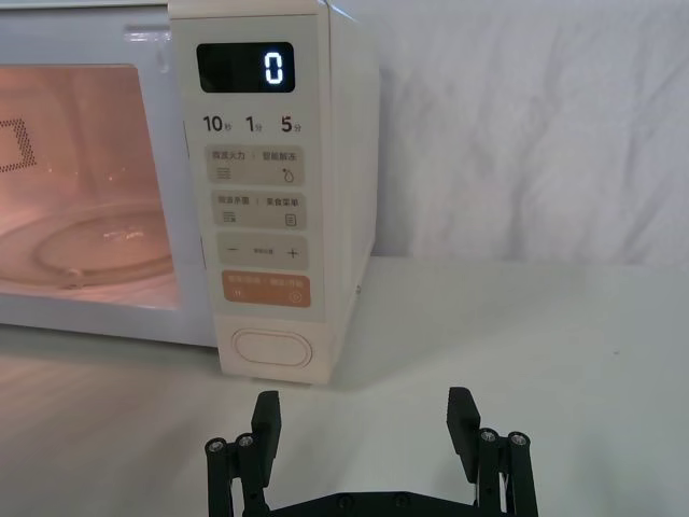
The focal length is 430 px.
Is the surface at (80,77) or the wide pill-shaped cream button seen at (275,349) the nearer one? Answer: The wide pill-shaped cream button seen at (275,349)
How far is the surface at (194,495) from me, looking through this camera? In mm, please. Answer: 237 mm
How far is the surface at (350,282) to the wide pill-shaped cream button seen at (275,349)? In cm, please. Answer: 9.0 cm
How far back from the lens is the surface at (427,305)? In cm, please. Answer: 42.9 cm
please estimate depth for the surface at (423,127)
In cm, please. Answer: 54.7 cm
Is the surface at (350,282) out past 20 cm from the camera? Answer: Yes
